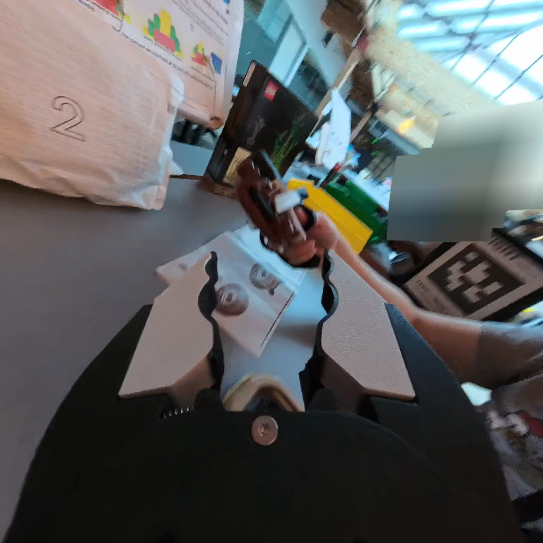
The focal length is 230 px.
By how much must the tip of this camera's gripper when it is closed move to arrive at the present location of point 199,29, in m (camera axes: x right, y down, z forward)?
(-0.117, -0.382, 0.220)

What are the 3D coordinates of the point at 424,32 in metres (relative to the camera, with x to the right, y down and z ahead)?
(3.333, -5.188, 4.949)

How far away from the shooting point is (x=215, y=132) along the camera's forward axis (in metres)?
3.05

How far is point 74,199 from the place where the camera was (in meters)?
0.30

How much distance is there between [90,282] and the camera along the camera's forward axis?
0.778 feet

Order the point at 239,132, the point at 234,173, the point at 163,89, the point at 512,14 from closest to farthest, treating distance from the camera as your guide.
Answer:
1. the point at 163,89
2. the point at 239,132
3. the point at 234,173
4. the point at 512,14

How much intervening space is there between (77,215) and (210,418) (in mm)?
344

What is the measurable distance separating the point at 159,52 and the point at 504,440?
2.315 ft

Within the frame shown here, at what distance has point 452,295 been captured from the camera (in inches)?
26.65

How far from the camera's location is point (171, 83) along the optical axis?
12.71 inches

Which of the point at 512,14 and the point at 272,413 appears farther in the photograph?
the point at 512,14

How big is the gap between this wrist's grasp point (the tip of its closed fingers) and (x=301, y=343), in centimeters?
24.1

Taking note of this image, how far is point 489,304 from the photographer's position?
61.5cm

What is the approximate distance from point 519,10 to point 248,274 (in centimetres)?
779.3

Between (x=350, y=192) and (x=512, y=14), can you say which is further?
(x=512, y=14)

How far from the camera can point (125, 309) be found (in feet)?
0.78

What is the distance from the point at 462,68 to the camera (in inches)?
190.85

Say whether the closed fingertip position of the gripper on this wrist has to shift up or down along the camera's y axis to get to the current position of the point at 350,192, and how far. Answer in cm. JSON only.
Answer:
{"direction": "up", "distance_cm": 53.1}

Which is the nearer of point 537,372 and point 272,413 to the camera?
point 272,413

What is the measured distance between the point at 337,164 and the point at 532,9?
679.5 centimetres

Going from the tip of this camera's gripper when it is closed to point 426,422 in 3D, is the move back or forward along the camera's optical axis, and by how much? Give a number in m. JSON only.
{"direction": "back", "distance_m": 0.098}

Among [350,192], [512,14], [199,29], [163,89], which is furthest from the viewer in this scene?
[512,14]

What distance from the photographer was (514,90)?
15.048ft

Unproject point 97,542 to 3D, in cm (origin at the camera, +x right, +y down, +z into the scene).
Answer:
(-2.8, 4.4, 3.7)

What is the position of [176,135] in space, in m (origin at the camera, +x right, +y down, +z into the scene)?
(-1.063, -1.518, 2.544)

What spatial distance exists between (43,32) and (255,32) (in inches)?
249.25

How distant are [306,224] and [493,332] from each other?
13.55 inches
